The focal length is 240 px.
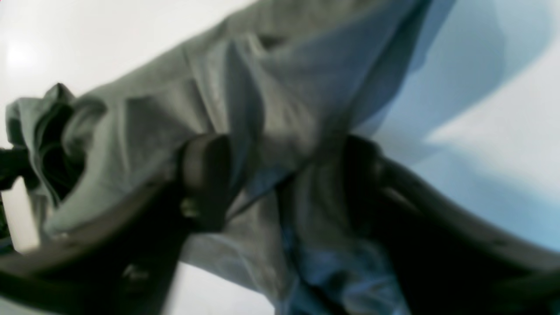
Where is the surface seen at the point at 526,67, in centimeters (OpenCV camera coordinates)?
(9.8, -3.6, 9.4)

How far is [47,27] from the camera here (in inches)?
10.76

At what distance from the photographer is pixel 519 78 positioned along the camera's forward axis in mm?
95

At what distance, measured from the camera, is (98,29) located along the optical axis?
226 mm

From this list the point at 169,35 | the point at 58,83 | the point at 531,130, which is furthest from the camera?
the point at 58,83

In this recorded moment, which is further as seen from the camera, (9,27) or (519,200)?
(9,27)

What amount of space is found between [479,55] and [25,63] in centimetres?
48.7

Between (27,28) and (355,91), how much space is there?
1.402 feet

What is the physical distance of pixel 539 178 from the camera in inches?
3.84

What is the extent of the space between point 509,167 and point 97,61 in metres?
0.327

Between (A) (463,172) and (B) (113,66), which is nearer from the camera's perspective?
(A) (463,172)

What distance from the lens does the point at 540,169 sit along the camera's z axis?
0.097m

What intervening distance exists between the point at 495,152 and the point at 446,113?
0.085 ft

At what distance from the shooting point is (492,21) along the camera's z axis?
0.096 meters

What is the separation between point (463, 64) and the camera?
0.103 meters

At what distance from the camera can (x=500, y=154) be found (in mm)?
102

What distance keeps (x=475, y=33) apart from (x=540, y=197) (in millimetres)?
74

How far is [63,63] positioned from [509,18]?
382 millimetres

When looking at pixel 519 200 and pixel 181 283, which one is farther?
pixel 181 283

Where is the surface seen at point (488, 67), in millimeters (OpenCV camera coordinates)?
(87, -38, 99)

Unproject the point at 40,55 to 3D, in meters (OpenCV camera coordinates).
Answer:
(-0.297, -0.127, 0.291)

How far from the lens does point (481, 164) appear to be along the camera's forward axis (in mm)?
106

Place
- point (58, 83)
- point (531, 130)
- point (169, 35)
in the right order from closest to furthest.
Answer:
point (531, 130) < point (169, 35) < point (58, 83)
